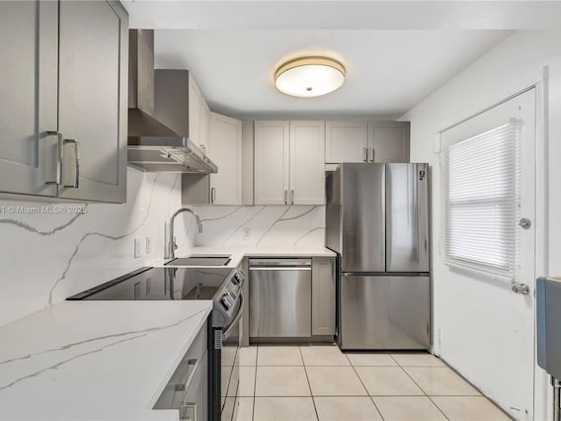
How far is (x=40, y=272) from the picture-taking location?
1142 mm

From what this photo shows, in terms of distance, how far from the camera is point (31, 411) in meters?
0.57

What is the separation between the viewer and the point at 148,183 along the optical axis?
2.26 meters

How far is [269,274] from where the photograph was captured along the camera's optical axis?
303cm

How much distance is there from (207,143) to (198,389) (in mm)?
2399

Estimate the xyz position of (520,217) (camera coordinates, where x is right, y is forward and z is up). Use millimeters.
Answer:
(1423, 1852, -44)

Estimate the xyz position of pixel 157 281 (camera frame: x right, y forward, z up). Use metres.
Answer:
(-0.68, 1.69, -0.39)

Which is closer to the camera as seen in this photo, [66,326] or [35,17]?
[35,17]

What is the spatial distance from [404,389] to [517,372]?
727mm

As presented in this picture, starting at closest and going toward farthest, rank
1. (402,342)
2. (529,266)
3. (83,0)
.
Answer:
(83,0)
(529,266)
(402,342)

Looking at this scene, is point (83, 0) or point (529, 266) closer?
point (83, 0)

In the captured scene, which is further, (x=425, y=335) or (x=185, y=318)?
(x=425, y=335)

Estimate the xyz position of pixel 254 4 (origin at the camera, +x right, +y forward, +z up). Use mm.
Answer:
(-102, 1201, 803)

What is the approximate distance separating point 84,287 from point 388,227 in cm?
242

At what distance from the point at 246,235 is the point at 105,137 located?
8.84 feet

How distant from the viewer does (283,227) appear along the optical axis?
12.2 feet

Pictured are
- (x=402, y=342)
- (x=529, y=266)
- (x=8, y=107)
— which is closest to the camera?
(x=8, y=107)

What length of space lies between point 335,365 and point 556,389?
1.64 meters

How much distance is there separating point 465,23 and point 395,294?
225 centimetres

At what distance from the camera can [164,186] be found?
2.62 m

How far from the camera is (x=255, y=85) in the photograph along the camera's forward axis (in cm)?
272

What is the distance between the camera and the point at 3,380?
2.20ft

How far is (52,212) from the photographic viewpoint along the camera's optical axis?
47.8 inches
